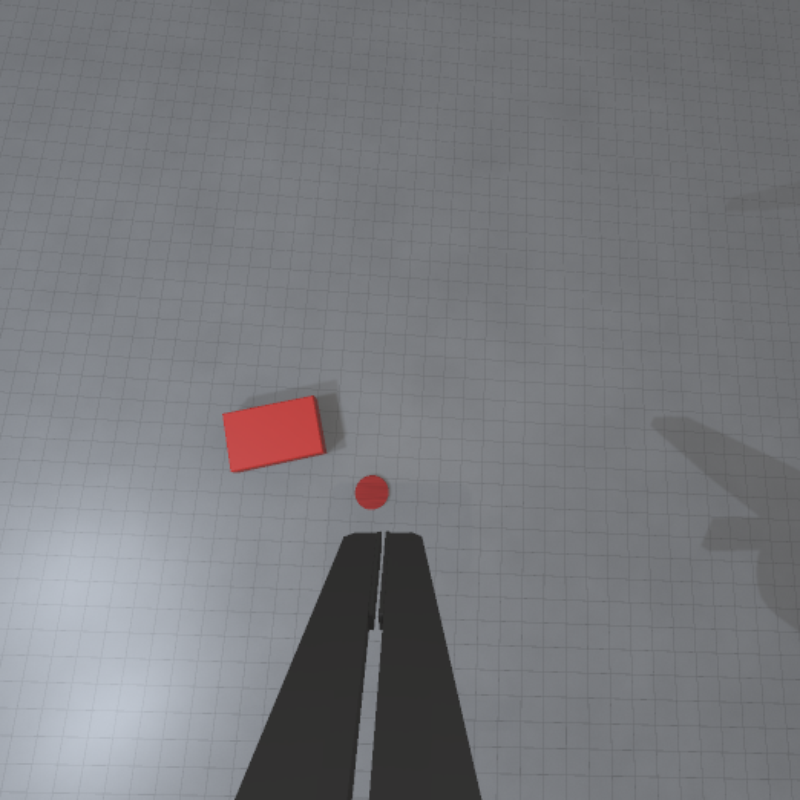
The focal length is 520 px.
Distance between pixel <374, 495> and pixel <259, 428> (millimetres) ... 77
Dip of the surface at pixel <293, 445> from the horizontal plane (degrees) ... 0
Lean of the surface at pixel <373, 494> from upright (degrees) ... 90
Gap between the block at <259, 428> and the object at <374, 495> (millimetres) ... 26
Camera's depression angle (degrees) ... 81
